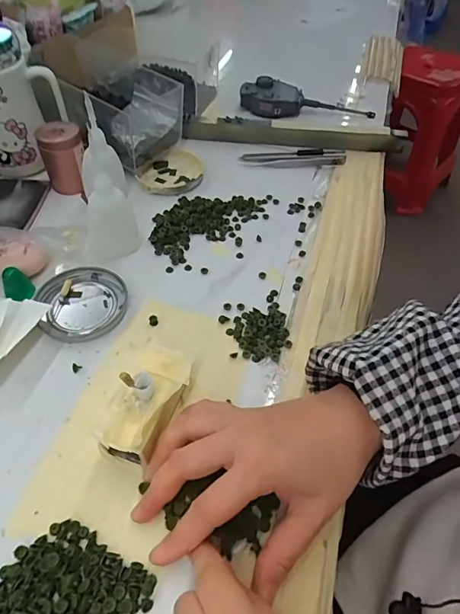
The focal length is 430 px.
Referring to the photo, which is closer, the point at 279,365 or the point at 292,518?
the point at 292,518

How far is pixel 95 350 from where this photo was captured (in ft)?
1.163

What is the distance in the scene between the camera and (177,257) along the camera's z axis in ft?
1.393

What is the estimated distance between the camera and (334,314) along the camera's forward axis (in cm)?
38.5

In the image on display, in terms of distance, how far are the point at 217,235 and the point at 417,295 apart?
6.847ft

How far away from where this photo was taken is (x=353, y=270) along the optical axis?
41.8cm

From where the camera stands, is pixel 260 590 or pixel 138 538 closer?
pixel 260 590

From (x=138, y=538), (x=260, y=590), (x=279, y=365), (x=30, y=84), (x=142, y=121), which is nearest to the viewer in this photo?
(x=260, y=590)

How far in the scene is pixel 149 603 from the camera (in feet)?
0.803

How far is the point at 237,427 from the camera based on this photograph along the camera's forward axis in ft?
0.893

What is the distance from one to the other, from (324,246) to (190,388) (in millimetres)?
206

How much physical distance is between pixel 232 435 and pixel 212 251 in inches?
8.55

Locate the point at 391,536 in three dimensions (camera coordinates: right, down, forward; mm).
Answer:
(130, 185, 349)

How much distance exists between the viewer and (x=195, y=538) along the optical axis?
24.5 centimetres

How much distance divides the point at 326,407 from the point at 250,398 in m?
0.071

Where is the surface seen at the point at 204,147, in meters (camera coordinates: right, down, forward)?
(-0.032, -0.201, 0.546)

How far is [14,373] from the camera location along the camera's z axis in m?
0.336

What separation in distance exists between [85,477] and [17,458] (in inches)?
2.06

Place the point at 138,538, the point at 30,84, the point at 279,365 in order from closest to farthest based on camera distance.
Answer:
1. the point at 138,538
2. the point at 279,365
3. the point at 30,84

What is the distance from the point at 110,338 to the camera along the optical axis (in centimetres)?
36.2

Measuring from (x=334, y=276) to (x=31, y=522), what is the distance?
0.312m

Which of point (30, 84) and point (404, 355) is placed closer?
point (404, 355)

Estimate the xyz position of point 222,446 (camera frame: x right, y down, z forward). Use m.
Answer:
(-0.004, 0.083, 0.259)
